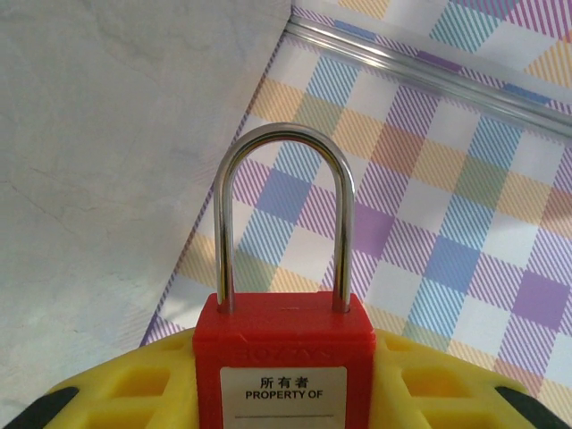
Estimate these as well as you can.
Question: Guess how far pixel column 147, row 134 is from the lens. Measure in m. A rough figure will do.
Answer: Depth: 0.35 metres.

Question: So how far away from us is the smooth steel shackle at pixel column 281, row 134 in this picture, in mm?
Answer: Roughly 94 millimetres.

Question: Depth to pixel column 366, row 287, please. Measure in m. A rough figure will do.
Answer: The depth is 0.67 metres.

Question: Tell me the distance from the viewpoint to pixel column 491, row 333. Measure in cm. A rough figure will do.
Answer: About 65 centimetres from the camera.

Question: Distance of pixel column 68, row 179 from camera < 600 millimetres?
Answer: Yes.

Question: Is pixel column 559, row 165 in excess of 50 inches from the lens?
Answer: No.

